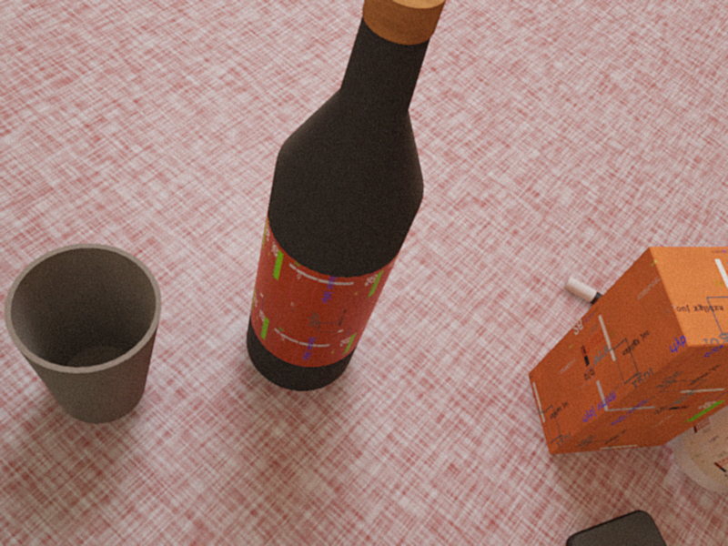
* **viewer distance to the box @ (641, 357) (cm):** 41.7
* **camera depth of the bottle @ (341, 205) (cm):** 34.3
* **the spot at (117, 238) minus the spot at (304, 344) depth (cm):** 9.1
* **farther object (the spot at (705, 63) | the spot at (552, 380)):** spot at (705, 63)
